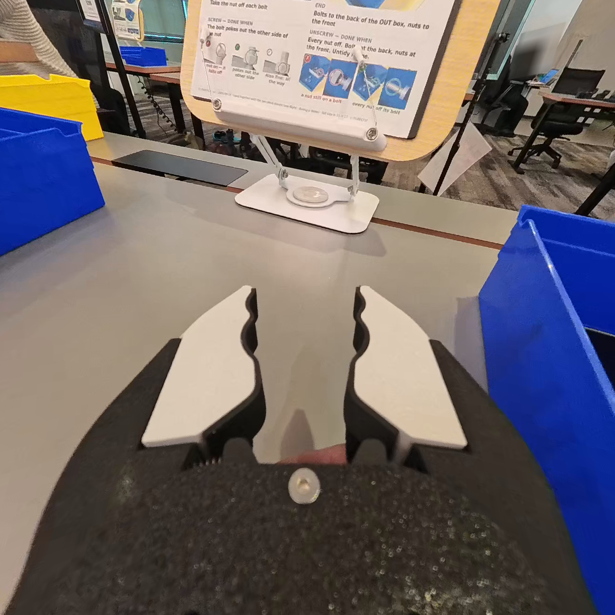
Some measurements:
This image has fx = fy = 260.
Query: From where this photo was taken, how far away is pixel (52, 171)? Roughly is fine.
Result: 0.30 meters
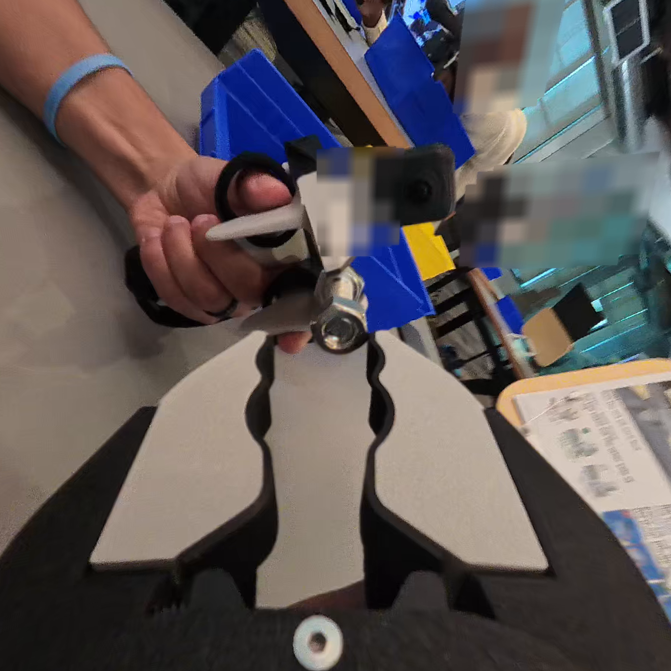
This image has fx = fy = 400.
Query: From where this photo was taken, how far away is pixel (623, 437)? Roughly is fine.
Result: 0.44 meters
